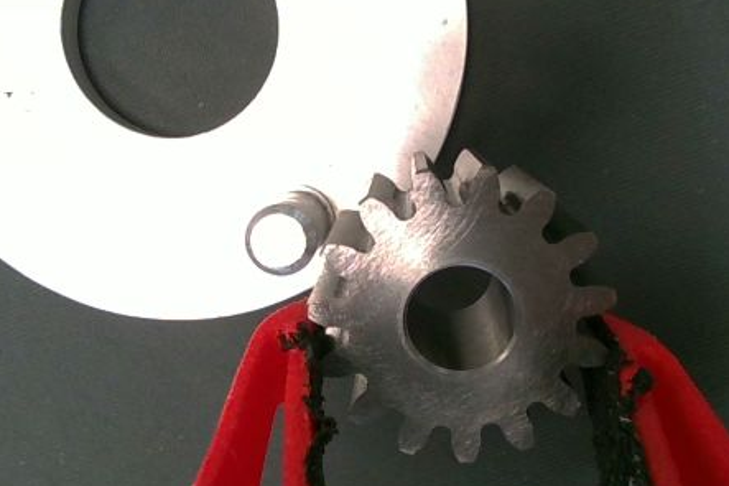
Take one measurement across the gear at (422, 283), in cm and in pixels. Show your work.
True size ≈ 3.8 cm
Opposite edges: (335, 223), (565, 382)
Apparent size = sqrt((565 - 335)^2 + (382 - 223)^2) = 280 px
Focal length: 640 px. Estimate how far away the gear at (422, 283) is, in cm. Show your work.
Distance from the camera = focal length * true size / apparent size = 640 * 3.8 / 280 = 8.7 cm
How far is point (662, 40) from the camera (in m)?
0.150
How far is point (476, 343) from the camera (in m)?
0.092
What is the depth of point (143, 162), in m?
0.146
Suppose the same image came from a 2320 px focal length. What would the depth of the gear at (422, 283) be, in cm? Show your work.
Distance from the camera = focal length * true size / apparent size = 2320 * 3.8 / 280 = 31.5 cm
